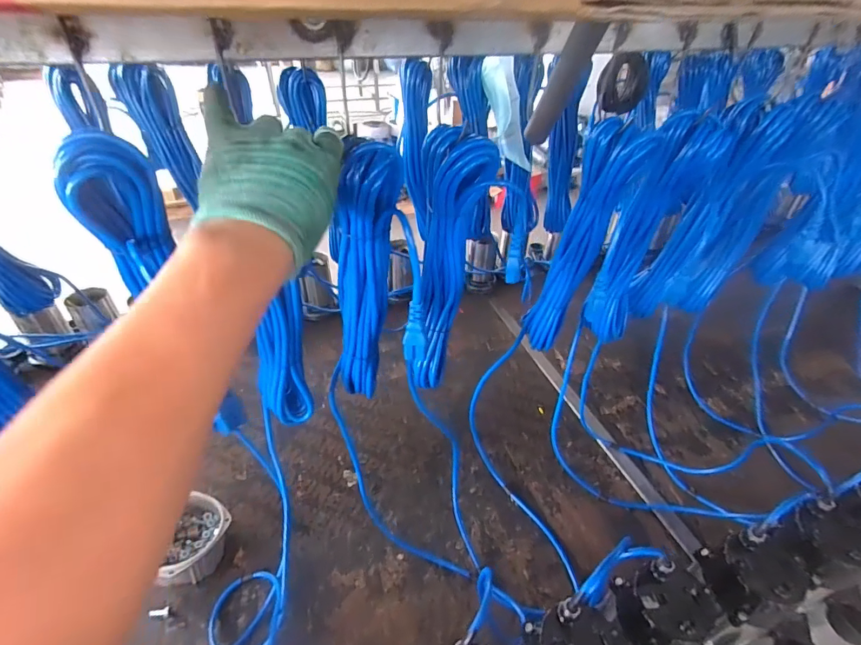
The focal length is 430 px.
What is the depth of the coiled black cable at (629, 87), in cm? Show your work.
Endpoints: (622, 52), (622, 114)
Real size ≈ 12.2 cm
Apparent size = 114 - 52 = 62 px
Distance from the camera = focal length × real size / apparent size = 430 × 12.2 / 62 = 84.6 cm
